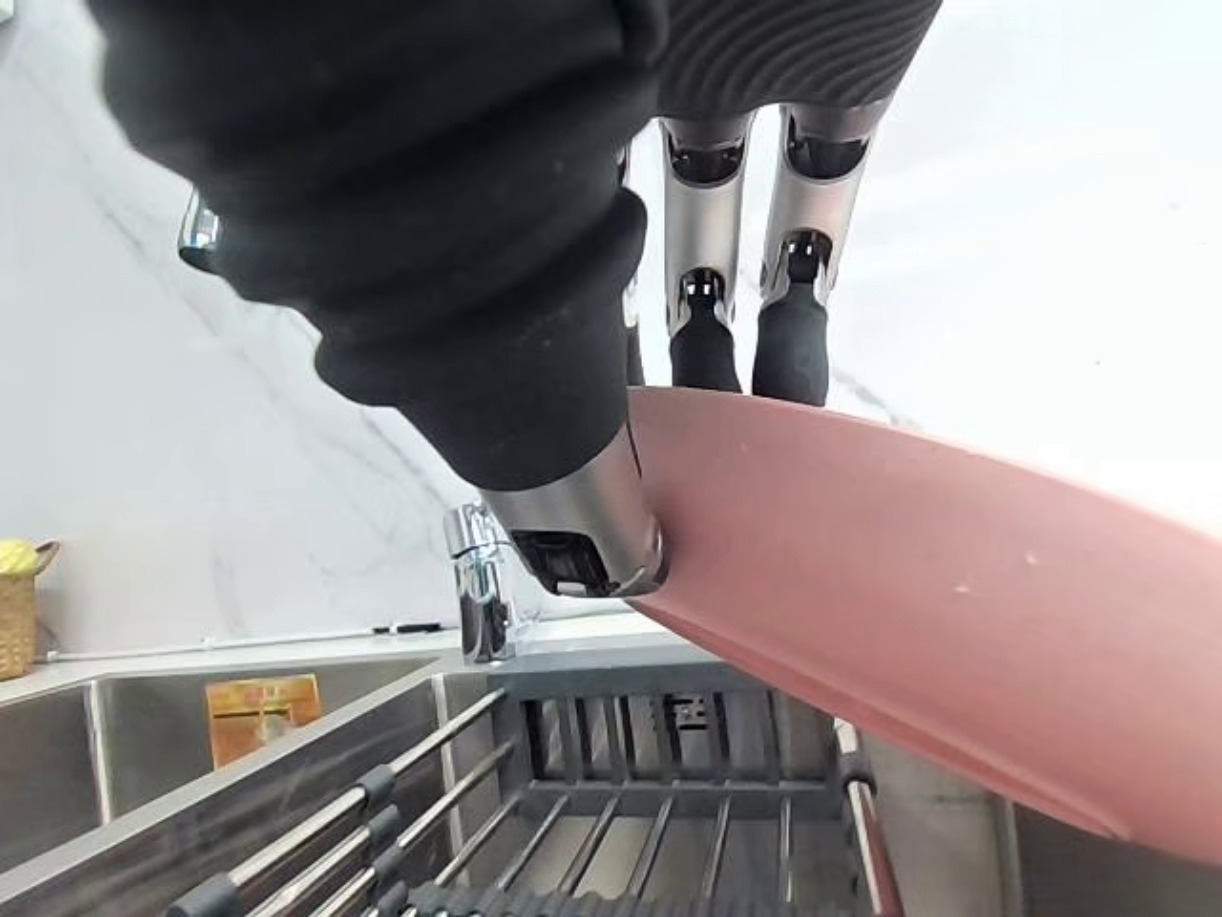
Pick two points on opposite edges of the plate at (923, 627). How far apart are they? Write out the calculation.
True span ≈ 5.0 cm
Edges: (881, 737), (990, 457)
Span in pixels = √((990 - 881)² + (737 - 457)²) = 300 px
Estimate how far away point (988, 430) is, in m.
0.43
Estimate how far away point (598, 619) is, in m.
0.47
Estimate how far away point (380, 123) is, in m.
0.04
